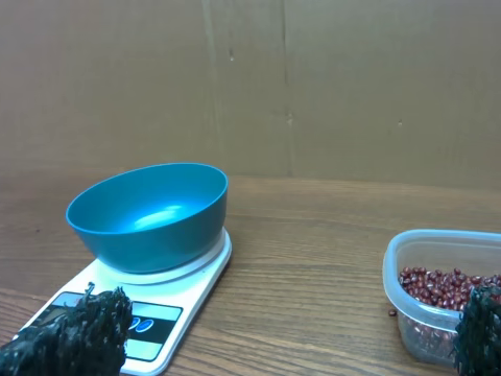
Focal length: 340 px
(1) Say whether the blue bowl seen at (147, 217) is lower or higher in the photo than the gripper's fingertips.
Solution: higher
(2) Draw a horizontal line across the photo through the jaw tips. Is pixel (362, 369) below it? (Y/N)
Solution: Y
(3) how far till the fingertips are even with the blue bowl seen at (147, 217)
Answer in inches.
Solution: approx. 12.1 in
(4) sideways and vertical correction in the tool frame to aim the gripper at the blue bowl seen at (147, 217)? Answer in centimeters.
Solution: left 19.8 cm, down 14.7 cm
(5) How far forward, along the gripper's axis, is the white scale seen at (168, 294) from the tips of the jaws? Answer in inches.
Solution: approx. 7.5 in
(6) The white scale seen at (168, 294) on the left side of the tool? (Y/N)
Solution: Y
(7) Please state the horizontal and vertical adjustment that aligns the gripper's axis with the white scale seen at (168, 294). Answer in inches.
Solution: left 5.2 in, down 6.6 in
